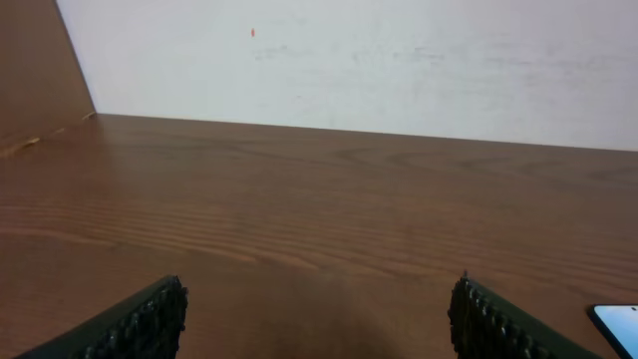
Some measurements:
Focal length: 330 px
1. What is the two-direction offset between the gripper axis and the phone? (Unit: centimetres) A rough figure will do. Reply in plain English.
25 cm to the right and 15 cm down to line up with the phone.
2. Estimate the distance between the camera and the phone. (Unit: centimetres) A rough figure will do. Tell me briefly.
Its depth is about 27 cm.
